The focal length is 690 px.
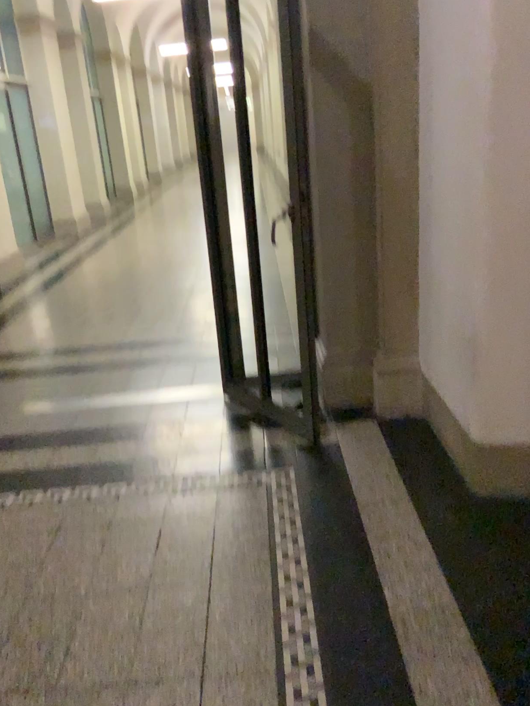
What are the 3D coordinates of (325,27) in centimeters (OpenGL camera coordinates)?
(26, 138, -296)

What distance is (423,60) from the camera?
2.71 m

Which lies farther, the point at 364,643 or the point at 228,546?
the point at 228,546

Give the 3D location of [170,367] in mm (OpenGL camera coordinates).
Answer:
(-567, -90, -4119)

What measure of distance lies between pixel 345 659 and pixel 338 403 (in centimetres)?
171

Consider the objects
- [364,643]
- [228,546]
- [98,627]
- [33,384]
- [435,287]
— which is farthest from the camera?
[33,384]

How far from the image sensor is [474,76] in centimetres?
216

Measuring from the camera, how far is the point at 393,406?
3356mm

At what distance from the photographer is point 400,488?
2.65 meters

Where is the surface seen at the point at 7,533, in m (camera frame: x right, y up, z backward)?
(-0.97, -0.68, -2.58)

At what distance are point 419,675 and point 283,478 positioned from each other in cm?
113

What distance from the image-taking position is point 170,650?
1924mm

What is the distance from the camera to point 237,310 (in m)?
3.53

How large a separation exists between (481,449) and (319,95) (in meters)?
1.67

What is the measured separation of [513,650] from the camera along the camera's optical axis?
1.83 metres

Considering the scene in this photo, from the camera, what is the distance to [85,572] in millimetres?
2308

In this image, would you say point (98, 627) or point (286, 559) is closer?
point (98, 627)

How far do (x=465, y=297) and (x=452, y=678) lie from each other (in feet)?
4.19

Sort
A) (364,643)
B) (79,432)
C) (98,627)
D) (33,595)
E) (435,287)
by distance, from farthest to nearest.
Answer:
1. (79,432)
2. (435,287)
3. (33,595)
4. (98,627)
5. (364,643)

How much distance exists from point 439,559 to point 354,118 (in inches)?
74.3

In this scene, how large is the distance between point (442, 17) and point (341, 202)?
3.10 ft

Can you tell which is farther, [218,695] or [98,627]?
[98,627]

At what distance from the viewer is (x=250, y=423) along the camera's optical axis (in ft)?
10.9
